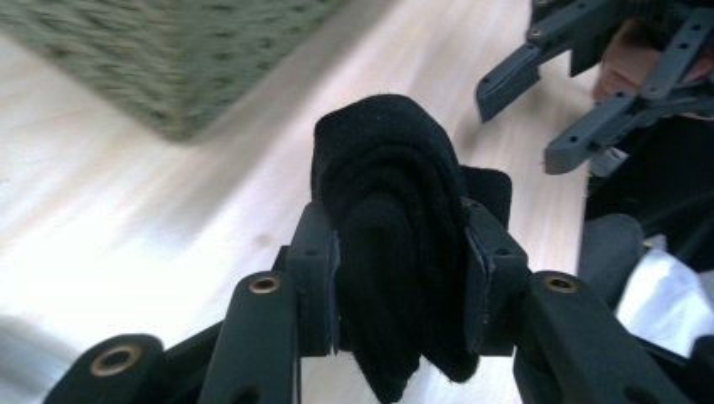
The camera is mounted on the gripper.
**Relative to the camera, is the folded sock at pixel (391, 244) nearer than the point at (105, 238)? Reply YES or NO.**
YES

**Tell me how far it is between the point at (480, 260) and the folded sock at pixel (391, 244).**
It comes to 2cm.

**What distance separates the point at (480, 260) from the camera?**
The point at (480, 260) sits about 8cm away.

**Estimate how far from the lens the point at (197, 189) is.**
Approximately 15cm.

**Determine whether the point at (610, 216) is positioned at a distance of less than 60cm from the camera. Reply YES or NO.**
YES

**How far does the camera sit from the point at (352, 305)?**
Close to 8cm.

